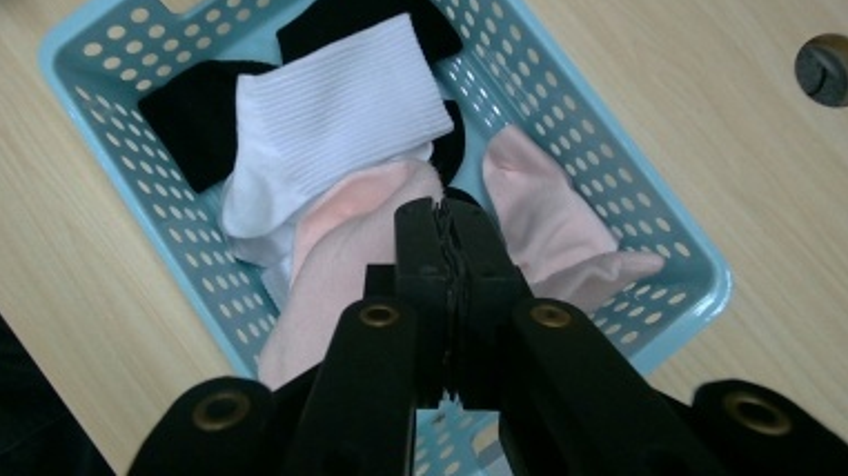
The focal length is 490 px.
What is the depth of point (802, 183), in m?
0.304
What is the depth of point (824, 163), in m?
0.304
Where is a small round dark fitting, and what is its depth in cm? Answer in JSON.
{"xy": [831, 67], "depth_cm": 31.5}
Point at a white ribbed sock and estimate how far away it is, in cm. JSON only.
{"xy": [334, 123], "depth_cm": 27.0}
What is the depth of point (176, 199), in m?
0.268
